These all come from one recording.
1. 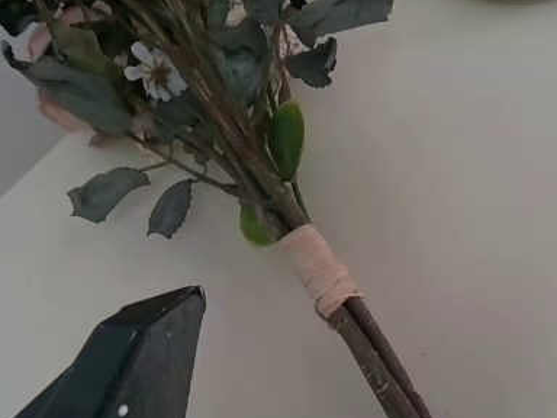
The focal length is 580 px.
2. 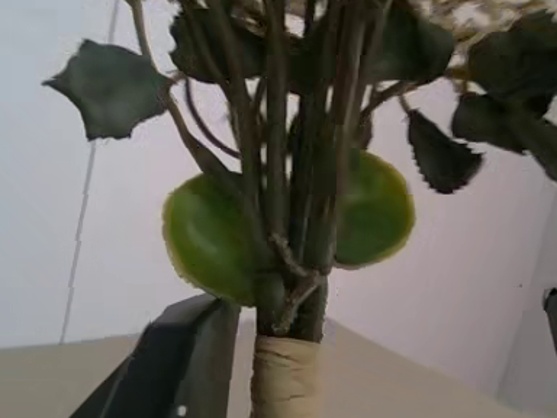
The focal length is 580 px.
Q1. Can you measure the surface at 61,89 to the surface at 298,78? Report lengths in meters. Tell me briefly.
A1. Around 0.038 m, point to point.

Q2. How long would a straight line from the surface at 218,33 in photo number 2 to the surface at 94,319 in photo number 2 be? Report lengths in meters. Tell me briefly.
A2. Around 0.569 m.

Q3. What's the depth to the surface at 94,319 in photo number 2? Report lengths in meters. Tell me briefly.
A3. The depth is 0.618 m.

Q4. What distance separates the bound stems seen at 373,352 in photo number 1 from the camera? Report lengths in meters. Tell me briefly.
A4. The depth is 0.150 m.

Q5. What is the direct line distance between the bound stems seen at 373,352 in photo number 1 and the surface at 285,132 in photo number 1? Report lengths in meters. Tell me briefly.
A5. It comes to 0.077 m.

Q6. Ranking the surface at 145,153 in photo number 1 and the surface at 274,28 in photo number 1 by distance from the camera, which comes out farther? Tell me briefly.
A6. The surface at 145,153 in photo number 1 is the farther one.

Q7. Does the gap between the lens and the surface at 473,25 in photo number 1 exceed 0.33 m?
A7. Nope.

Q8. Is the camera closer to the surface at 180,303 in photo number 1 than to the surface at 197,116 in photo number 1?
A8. Yep.

